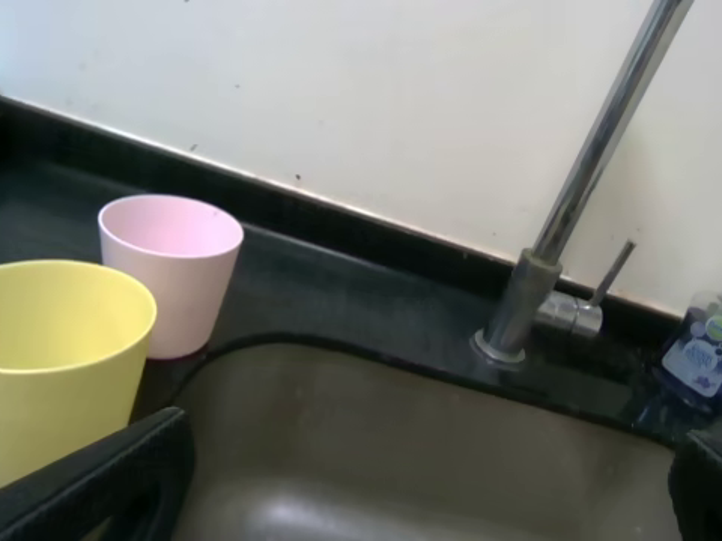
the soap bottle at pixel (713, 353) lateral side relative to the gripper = right
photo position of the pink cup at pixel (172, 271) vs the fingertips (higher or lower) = higher
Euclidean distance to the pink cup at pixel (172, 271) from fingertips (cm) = 23
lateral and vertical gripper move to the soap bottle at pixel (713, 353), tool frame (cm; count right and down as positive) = 25, 20
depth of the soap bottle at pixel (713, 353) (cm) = 44
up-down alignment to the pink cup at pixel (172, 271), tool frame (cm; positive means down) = 5
